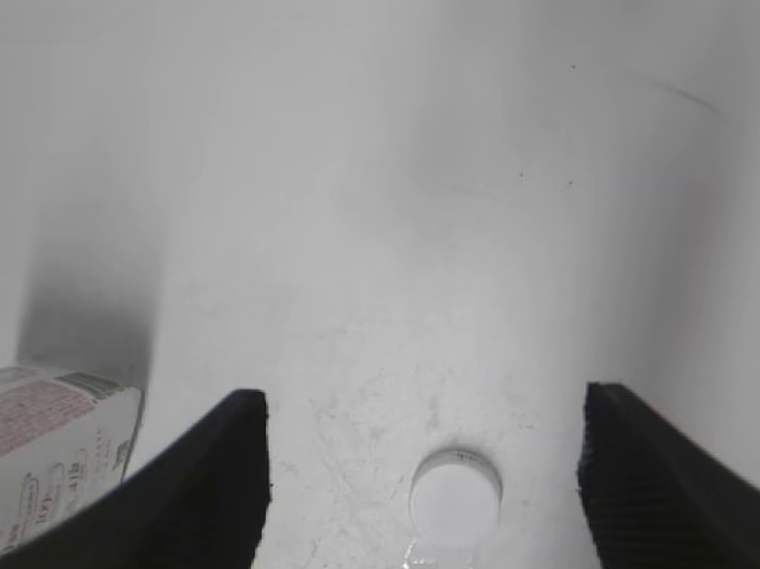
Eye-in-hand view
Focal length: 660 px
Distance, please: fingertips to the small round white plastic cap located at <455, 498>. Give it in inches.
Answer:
6.7
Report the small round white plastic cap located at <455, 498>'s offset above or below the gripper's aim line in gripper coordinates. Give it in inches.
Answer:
4.8 down
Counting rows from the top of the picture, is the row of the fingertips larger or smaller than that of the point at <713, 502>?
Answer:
smaller
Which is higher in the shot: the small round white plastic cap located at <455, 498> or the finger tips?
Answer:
the finger tips
